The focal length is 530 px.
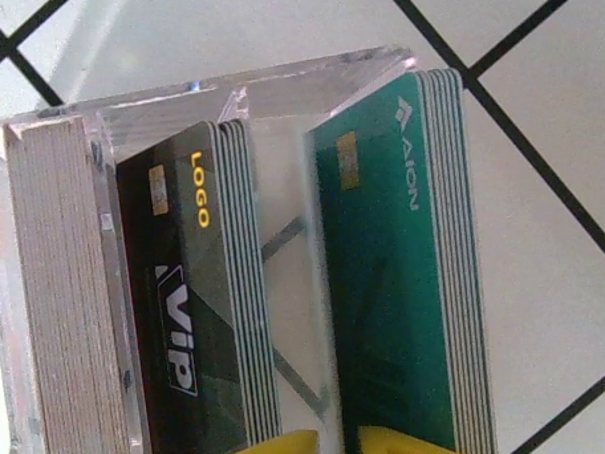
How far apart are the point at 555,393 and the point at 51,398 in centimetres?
14.0

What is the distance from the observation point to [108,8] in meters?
0.166

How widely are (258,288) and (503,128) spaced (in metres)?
0.101

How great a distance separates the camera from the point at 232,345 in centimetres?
9.7

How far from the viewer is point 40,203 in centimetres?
10.8

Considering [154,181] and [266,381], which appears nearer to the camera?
[266,381]

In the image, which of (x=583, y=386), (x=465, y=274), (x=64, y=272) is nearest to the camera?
(x=465, y=274)

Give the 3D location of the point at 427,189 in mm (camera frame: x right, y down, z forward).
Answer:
(20, -6, 84)

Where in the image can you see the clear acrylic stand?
(13, 336)

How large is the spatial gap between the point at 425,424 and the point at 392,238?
0.108ft

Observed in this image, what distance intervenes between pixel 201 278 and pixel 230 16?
0.307ft

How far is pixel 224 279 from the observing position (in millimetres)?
98

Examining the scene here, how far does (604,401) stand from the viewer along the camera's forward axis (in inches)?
6.11

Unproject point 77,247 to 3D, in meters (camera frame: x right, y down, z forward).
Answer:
(-0.045, 0.004, 0.108)

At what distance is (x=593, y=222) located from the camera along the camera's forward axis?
0.156 m

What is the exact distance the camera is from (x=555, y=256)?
0.515 ft

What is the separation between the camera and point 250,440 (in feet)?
0.310

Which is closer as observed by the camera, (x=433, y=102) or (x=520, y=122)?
(x=433, y=102)
